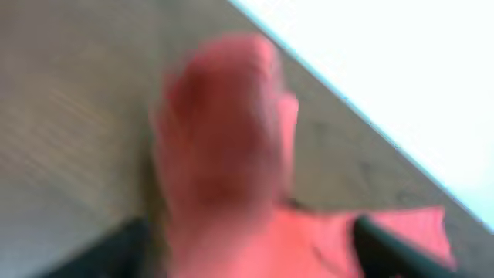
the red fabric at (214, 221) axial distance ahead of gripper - 7.5 centimeters
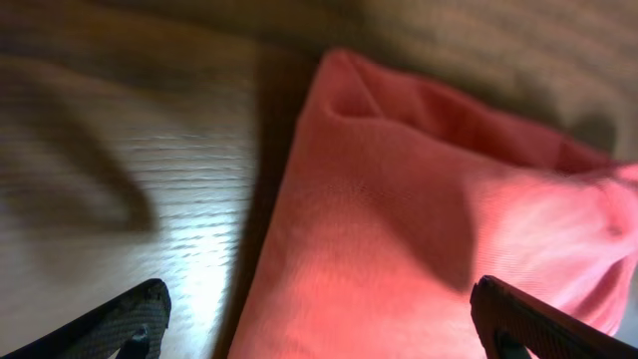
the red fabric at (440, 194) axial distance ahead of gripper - 3.1 centimeters
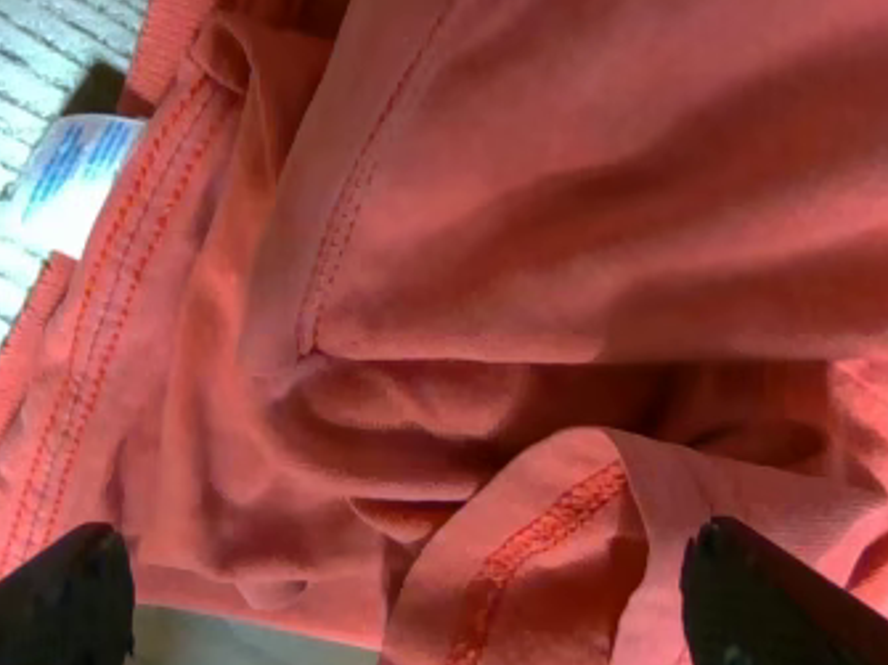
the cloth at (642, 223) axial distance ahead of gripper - 6.1 centimeters
